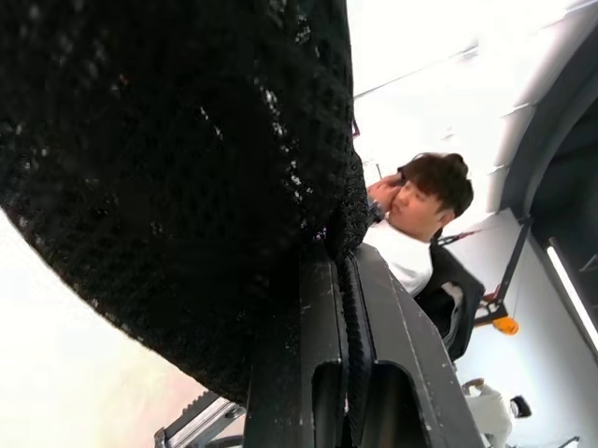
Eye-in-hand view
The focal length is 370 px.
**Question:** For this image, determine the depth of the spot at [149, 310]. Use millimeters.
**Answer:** Approx. 86 mm.

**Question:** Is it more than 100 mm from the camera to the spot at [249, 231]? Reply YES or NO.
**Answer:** NO.

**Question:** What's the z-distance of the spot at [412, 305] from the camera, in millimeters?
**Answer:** Approx. 69 mm.

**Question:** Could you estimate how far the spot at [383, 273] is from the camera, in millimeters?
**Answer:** Approx. 75 mm.

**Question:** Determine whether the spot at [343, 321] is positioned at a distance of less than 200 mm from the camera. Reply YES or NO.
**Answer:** YES.

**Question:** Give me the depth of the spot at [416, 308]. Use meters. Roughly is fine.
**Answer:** Approx. 0.07 m.

